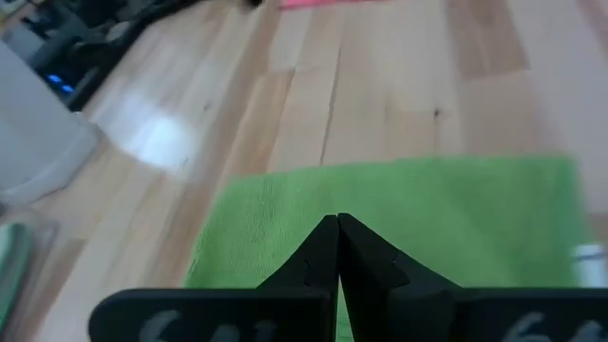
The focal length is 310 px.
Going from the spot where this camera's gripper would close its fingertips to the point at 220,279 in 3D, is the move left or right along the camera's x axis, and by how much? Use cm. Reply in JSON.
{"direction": "left", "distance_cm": 6.2}

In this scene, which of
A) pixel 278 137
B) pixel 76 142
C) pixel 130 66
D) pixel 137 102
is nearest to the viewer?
pixel 278 137

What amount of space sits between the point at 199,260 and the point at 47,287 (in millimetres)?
162

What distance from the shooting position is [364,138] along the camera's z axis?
206 millimetres

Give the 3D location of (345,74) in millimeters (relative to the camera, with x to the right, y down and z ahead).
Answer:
(32, -82, 254)

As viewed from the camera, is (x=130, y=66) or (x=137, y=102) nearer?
(x=137, y=102)

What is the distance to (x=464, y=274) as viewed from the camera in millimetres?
134

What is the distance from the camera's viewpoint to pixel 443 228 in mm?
150

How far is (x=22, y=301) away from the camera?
0.260 meters

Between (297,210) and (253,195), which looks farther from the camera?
(253,195)

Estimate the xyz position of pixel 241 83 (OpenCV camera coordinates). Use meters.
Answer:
(-0.068, -0.094, 0.319)

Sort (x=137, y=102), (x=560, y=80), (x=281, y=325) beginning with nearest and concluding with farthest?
(x=281, y=325)
(x=560, y=80)
(x=137, y=102)

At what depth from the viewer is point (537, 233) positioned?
0.433ft

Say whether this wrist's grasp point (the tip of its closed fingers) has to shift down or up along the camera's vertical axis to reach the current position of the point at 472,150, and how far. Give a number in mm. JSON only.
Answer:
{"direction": "up", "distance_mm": 32}

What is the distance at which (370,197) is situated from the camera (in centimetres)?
17.7

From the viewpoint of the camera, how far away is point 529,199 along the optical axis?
0.462ft

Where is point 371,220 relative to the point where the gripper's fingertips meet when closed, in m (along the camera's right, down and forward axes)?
(0.025, 0.007, 0.059)

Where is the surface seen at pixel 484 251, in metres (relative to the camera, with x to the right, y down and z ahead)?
(0.080, 0.035, 0.137)

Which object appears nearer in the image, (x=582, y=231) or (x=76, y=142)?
(x=582, y=231)

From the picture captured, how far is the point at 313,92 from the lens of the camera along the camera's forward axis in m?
0.258

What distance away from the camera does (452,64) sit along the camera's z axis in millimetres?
211

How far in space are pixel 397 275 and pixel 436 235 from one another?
98mm

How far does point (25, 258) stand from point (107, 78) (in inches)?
14.08

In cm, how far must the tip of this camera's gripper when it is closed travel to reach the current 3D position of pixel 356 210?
6.8

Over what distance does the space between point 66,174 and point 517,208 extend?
432 mm

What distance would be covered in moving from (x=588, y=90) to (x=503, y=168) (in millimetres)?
64

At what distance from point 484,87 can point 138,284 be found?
0.266 meters
